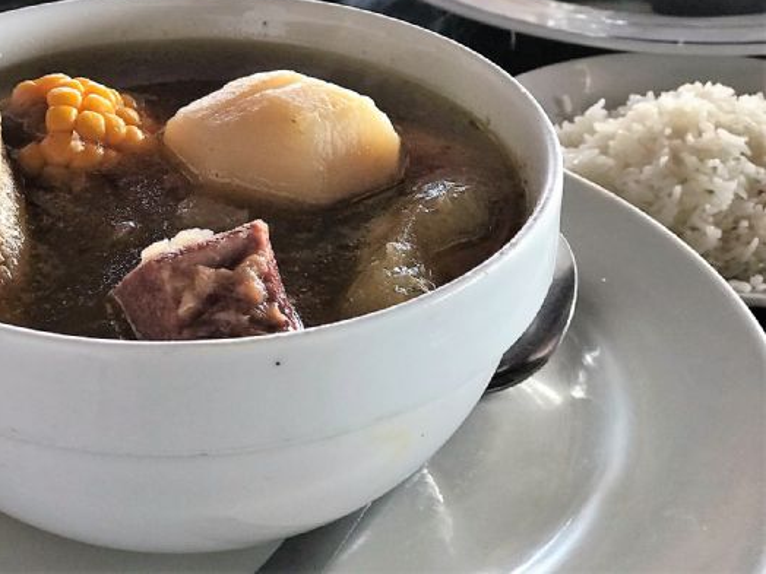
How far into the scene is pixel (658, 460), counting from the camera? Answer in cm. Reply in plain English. Relative to the camera, pixel (658, 460) sits at a depth of 35.9 cm.
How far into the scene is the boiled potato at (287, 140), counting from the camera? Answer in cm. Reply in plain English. Relative to the camera, the boiled potato at (287, 140) sits at a depth of 38.3 cm.
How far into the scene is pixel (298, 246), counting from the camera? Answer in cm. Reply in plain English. Relative to the camera, pixel (298, 246) sits at a depth of 36.9 cm.
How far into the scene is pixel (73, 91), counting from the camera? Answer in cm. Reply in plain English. Relative to the camera, pixel (73, 91) sits at a depth of 40.1 cm.
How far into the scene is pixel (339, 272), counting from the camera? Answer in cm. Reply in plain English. Relative to the camera, pixel (339, 272) sits at a depth of 36.2 cm.
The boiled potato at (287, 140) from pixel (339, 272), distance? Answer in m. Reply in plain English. The distance from the boiled potato at (287, 140) to pixel (339, 272) is 0.037 m.
